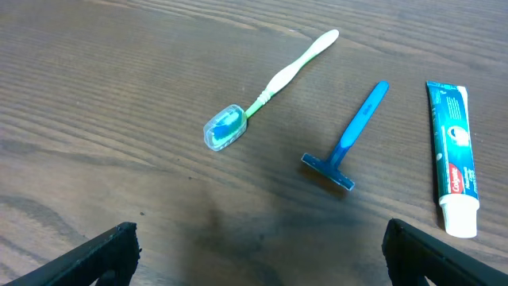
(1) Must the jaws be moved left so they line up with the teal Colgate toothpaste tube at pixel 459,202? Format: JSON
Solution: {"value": false}
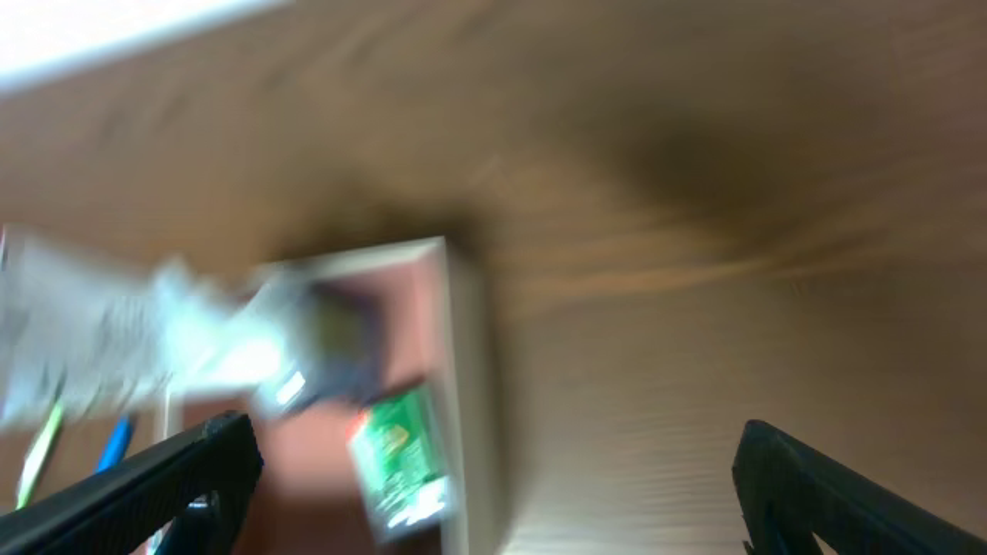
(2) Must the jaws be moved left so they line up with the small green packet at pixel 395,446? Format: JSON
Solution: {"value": true}
